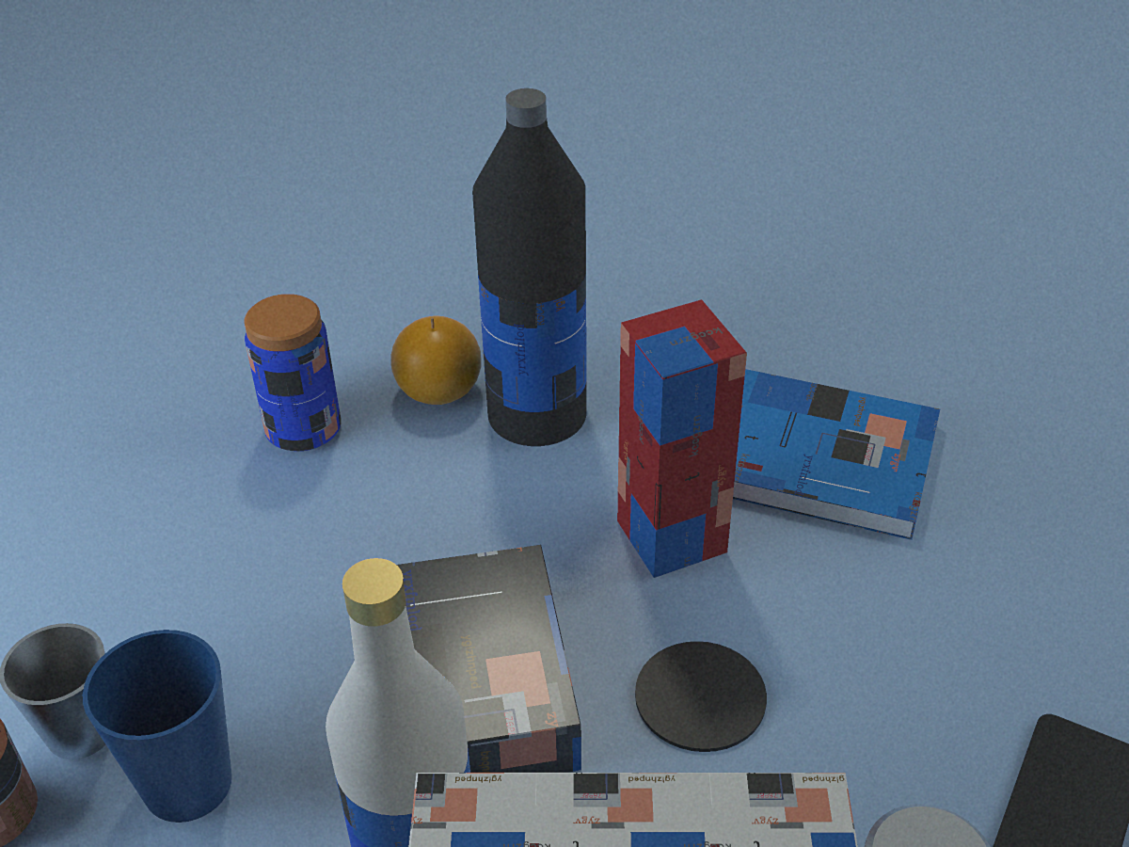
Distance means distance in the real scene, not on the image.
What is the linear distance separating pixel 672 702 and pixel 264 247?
694mm

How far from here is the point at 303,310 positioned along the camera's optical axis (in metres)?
1.128

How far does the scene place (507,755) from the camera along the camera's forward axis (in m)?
0.921

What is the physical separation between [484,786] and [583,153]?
1058 mm

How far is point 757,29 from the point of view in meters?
1.759

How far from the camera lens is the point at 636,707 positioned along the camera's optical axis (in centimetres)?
98.7

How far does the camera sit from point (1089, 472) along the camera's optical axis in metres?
1.157

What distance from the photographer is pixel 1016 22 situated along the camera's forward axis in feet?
5.788

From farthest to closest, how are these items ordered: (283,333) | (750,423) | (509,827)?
(750,423)
(283,333)
(509,827)

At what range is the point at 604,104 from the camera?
162.2 centimetres

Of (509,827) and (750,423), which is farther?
(750,423)

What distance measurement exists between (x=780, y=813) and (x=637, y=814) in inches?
2.37

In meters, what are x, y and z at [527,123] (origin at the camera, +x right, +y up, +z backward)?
(-0.027, 0.220, -1.010)

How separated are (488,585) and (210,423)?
1.167 feet

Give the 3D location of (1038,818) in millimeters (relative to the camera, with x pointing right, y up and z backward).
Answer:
(312, -260, -907)

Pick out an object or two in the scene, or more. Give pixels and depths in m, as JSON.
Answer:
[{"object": "coaster", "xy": [700, 696], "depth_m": 0.988}, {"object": "cup", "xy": [158, 701], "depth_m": 0.930}]

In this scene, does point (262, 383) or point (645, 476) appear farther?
point (262, 383)

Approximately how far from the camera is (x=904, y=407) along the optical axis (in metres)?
1.190
